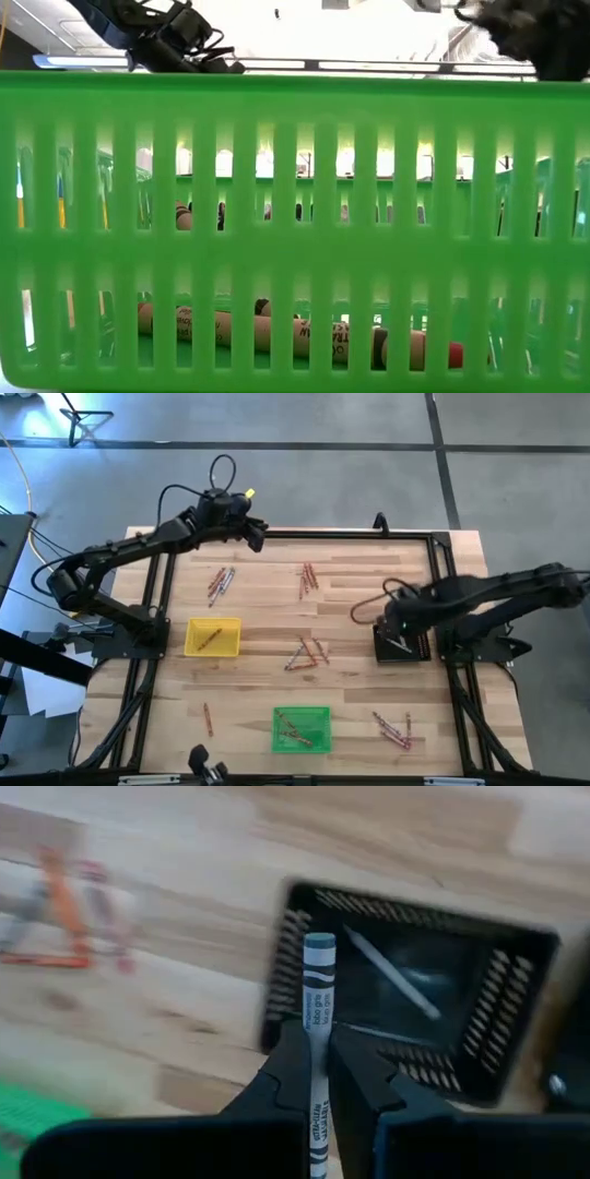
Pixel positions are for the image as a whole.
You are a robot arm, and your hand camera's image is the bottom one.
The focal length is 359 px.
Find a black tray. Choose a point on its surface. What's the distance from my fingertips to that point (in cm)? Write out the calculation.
Where the fingertips would meet: pixel (325, 1041), depth ≈ 10.9 cm
Black tray: pixel (505, 970), depth ≈ 22.8 cm
Ahead = object depth - fingertip depth = 22.8 - 10.9 = 11.9 cm
Right of the fingertips ≈ 12.7 cm
Down from the fingertips ≈ -2.5 cm
Straight-line distance = √(ahead² + right² + down²) = √(11.9² + 12.7² + (-2.5)²) = 17.6 cm
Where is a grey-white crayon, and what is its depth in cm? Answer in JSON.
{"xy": [318, 991], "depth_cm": 9.3}
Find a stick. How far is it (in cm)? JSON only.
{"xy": [316, 1071], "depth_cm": 7.4}
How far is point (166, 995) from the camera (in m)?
0.298
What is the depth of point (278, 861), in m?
0.260
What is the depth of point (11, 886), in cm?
29.9
